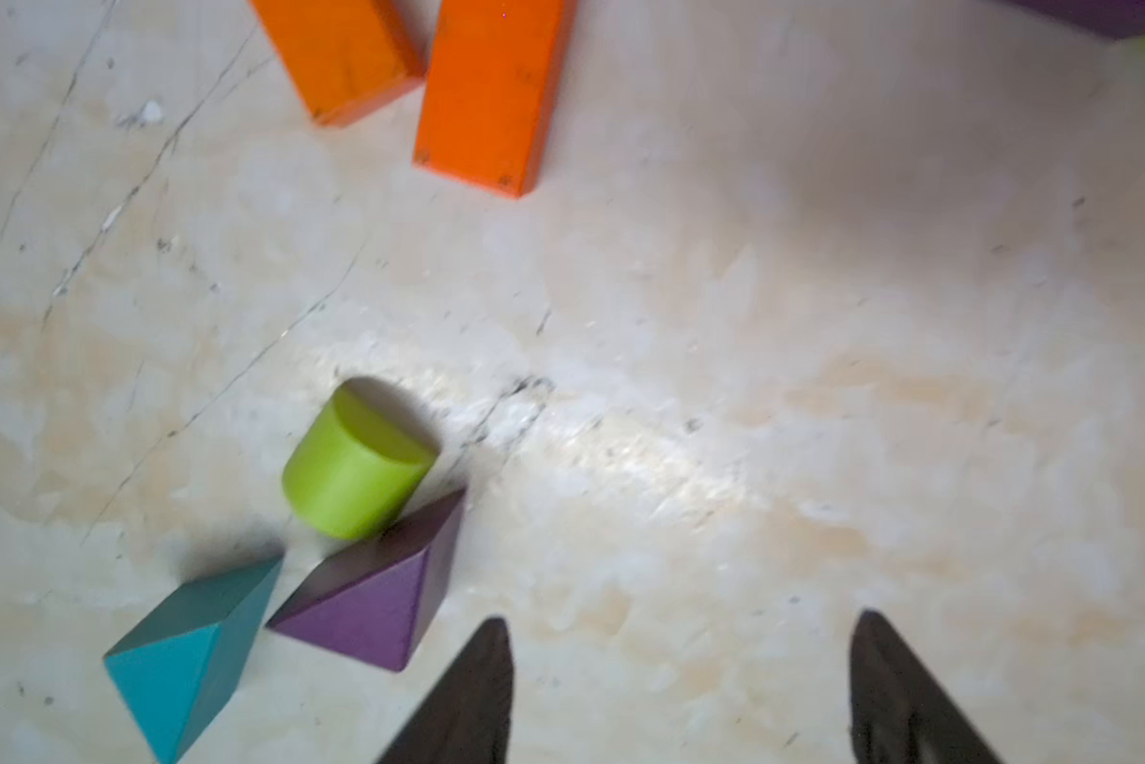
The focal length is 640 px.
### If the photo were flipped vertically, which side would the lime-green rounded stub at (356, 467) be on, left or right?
Left.

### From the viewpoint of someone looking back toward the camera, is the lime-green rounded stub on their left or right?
Right.

